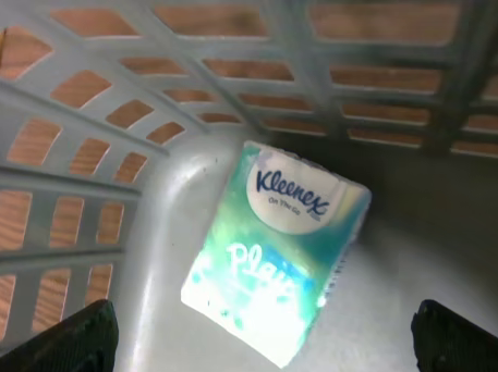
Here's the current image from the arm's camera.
How far are the tips of the gripper jaws from the teal packet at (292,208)? Report lengths in inches. Answer in JSON.
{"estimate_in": 1.9}
How far does the hand have to reach forward to get level with the grey basket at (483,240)? Report lengths in inches. Answer in JSON.
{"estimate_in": 1.6}
Quick one: is the grey basket leftward of the tool tip? Answer in JSON.
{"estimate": false}
